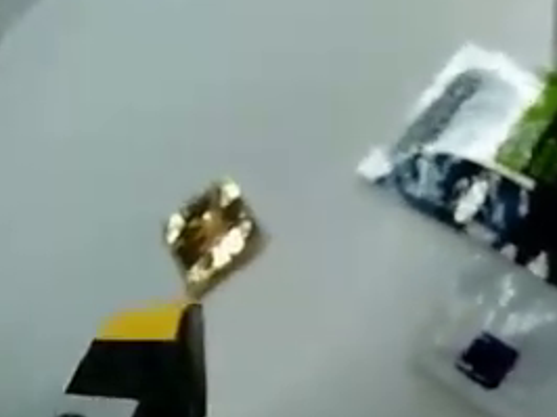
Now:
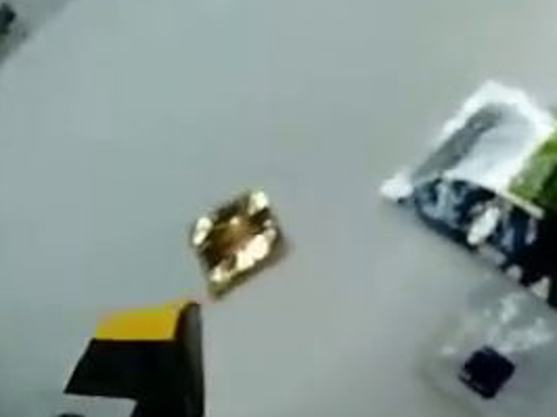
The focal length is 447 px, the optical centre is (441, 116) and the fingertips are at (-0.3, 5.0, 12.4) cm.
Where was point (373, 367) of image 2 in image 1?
[365, 363]
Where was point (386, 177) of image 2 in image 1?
[362, 155]
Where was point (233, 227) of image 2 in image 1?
[206, 222]
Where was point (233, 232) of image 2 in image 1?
[207, 228]
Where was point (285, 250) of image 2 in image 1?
[262, 242]
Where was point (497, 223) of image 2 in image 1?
[485, 197]
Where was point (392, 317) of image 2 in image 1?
[380, 307]
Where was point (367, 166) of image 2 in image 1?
[342, 147]
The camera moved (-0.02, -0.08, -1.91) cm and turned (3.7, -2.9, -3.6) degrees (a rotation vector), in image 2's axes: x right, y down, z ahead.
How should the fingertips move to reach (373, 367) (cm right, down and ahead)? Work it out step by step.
Match in image 1: (365, 363)
Lens distortion: too large to triangulate
Estimated depth ≈ 19.9 cm
Right of the camera ≈ -3.4 cm
Down from the camera ≈ 12.8 cm
Offset = (right, down, depth) − fingertips = (-3.4, 12.8, 19.9) − (-0.3, 5.0, 12.4) = (-3.1, 7.8, 7.5) cm
Between the fingers? no
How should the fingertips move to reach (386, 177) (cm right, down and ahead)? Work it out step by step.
Match in image 1: (362, 155)
Lens distortion: small
Without the rotation = (362, 155) rotated by (-3.7, 2.9, 3.6) degrees = (381, 180)
Shift in x = 381 − 386 = -5 px, too small to triangulate
Estimated depth ≈ 28.1 cm
Right of the camera = (x − centre x) × depth ÷ focal length = (386 − 441) × 28.1 ÷ 447 = -3.5 cm
Down from the camera = (y − centre y) × depth ÷ focal length = (177 − 116) × 28.1 ÷ 447 = 3.8 cm
Offset = (right, down, depth) − fingertips = (-3.5, 3.8, 28.1) − (-0.3, 5.0, 12.4) = (-3.2, -1.2, 15.7) cm
Between the fingers? no
